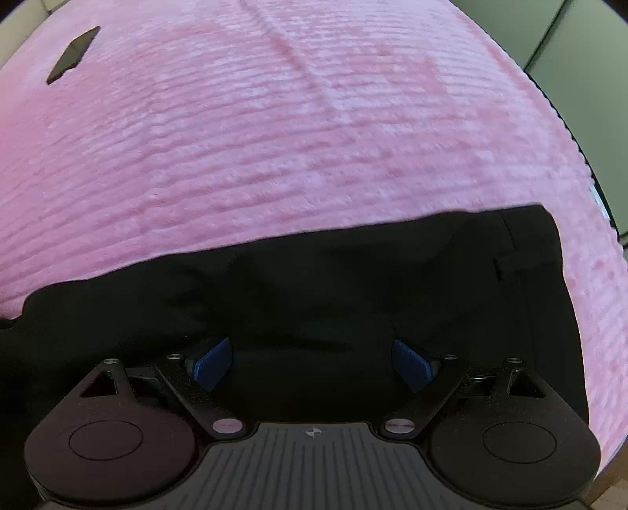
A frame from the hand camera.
For this image, determine the depth of the surface at x=169, y=192.
A) 700 millimeters B) 180 millimeters C) 283 millimeters D) 445 millimeters
Answer: B
How far away does the surface at x=562, y=202 sit from the point where this was shot?
A) 315 millimeters B) 197 millimeters
Answer: B
Next: the surface at x=187, y=234 or the surface at x=384, y=83, which is closer to the camera?
A) the surface at x=187, y=234 B) the surface at x=384, y=83
Answer: A
Does the surface at x=271, y=93 sit beyond the 100 millimeters mark from the camera?
A) No B) Yes
Answer: B
The surface at x=405, y=142 is how far from the camera?
A) 199 millimeters B) 320 millimeters C) 124 millimeters D) 77 millimeters
Answer: A
Depth to the surface at x=438, y=86, please.
A) 224 millimeters B) 116 millimeters C) 434 millimeters
Answer: A
How far from the surface at x=562, y=202 is the surface at x=405, y=142?
A) 90 millimeters B) 165 millimeters
Answer: B
